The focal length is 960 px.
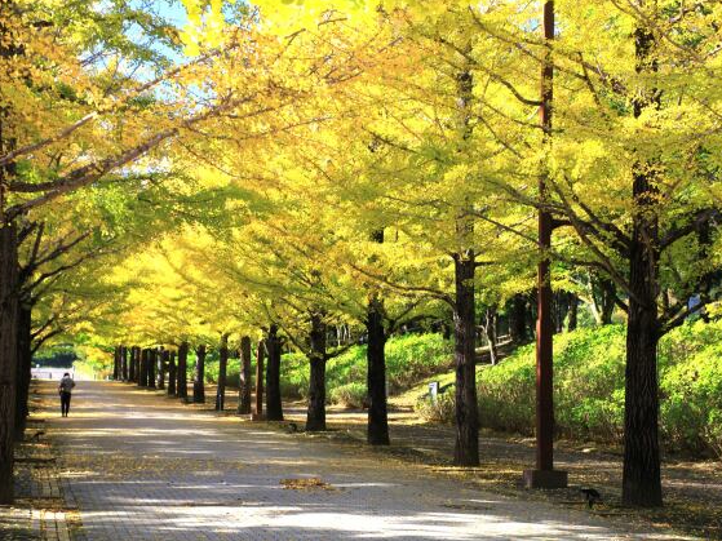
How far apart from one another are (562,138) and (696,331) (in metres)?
12.4

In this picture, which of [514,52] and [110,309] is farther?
[110,309]

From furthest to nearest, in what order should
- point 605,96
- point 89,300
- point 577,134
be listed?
point 89,300 > point 605,96 > point 577,134

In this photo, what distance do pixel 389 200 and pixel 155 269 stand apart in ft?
64.0

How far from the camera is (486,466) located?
18.3 metres

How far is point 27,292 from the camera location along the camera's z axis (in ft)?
60.2

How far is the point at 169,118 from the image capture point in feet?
24.5

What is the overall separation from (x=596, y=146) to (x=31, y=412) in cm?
3152

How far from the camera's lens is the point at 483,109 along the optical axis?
14.5 meters

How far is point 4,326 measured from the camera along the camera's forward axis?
39.4 ft

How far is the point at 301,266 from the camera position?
2249 cm

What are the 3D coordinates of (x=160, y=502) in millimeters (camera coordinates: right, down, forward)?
(-2585, 3002, 12351)

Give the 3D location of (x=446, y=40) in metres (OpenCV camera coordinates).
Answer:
(0.98, -2.65, 11.11)

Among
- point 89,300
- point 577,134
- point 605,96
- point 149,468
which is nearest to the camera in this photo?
point 577,134

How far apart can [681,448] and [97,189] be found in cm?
1401

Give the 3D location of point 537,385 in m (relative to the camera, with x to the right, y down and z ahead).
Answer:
(2.76, 1.80, 15.06)

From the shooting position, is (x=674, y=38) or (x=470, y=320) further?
(x=470, y=320)

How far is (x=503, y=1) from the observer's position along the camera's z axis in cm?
1513

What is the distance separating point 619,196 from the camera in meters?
12.7

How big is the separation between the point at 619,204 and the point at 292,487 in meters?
6.25

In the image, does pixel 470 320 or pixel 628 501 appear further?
pixel 470 320

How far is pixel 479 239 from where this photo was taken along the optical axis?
1518cm

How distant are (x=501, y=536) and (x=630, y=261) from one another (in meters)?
4.71
